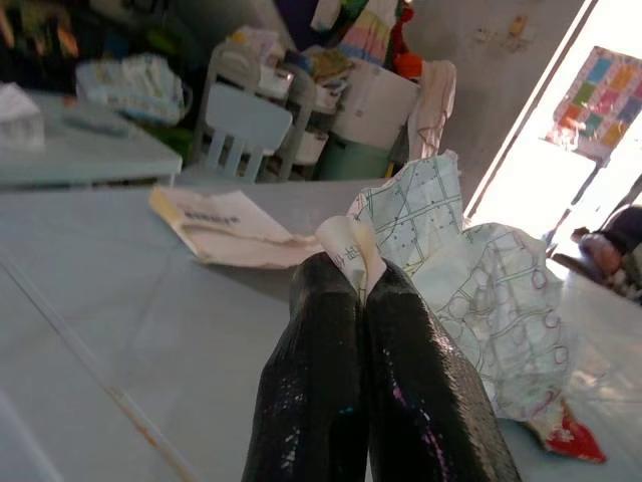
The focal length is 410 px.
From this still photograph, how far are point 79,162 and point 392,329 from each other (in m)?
1.077

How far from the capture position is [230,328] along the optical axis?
0.232 metres

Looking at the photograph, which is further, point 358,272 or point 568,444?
point 568,444

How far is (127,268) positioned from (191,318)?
54mm

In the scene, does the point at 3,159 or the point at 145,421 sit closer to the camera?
the point at 145,421

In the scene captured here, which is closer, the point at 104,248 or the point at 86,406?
the point at 86,406

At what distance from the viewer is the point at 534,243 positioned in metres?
0.132

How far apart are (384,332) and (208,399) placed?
0.145 m

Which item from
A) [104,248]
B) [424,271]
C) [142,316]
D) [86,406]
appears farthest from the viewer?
[104,248]

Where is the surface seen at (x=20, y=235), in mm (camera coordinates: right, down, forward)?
(-176, -2, 234)

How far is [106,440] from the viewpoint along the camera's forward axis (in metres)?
0.152

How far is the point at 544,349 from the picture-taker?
0.134 meters

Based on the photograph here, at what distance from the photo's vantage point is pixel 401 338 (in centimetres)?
6.5

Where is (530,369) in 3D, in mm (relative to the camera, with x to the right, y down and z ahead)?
(68, 43, 135)

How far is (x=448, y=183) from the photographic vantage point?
0.429ft

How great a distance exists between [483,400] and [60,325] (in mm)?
197

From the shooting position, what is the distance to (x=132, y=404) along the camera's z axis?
0.169 m

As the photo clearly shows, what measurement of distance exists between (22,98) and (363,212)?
50.61 inches

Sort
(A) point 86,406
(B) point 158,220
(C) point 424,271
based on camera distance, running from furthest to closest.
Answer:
1. (B) point 158,220
2. (A) point 86,406
3. (C) point 424,271

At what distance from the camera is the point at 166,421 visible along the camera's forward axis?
0.168 metres

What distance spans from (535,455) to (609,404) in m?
0.144

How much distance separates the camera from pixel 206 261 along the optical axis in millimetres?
277

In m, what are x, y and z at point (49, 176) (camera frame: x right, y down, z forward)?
(-0.609, -0.137, 0.897)
